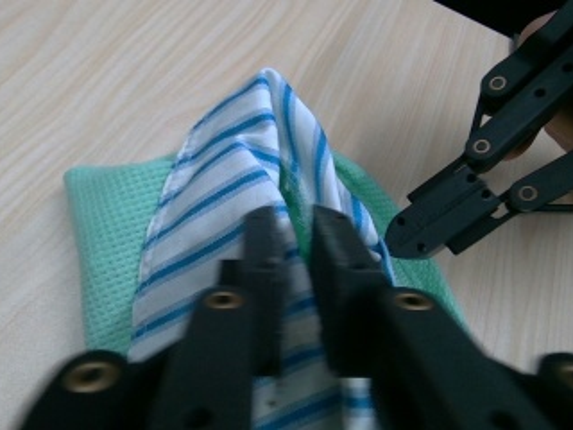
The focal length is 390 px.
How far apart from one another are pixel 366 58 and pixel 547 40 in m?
0.149

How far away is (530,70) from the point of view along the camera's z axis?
13.4 cm

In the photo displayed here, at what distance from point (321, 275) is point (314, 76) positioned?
0.187 metres

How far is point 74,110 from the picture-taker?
0.183m

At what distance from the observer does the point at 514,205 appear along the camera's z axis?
0.130 metres

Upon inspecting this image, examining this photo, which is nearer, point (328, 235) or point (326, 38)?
point (328, 235)

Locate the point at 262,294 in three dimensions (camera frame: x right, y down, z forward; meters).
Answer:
(-0.005, 0.015, 0.074)

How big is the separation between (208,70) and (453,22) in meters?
0.220

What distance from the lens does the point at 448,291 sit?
0.616ft

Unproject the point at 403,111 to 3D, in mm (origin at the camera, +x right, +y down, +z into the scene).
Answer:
(73, -65, 249)

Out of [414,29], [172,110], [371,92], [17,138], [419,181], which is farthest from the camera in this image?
[414,29]

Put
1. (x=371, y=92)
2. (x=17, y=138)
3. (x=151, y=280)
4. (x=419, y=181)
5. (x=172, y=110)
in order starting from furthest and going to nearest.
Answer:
1. (x=371, y=92)
2. (x=419, y=181)
3. (x=172, y=110)
4. (x=17, y=138)
5. (x=151, y=280)

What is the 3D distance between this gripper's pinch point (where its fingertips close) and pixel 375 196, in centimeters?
9.8

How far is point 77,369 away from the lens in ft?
0.181

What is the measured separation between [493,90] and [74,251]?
0.167 m

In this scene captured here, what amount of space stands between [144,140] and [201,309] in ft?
0.461

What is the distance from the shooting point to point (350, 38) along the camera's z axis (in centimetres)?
27.5

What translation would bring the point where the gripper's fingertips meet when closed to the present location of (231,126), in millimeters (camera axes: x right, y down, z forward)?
(-21, -37, 18)

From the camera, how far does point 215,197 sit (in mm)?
112

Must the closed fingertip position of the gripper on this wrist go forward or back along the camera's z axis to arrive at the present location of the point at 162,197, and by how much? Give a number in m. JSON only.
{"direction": "forward", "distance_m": 0.033}

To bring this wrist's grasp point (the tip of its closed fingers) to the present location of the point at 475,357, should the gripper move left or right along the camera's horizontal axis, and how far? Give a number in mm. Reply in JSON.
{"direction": "right", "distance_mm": 25}

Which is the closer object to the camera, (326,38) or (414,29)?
(326,38)

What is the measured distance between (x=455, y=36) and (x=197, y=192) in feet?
0.925

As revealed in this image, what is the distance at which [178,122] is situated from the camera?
0.196 metres

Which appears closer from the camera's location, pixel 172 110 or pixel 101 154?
pixel 101 154

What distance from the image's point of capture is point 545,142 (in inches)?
10.68

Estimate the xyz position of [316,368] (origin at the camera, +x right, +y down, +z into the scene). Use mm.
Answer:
(7, 35, 90)
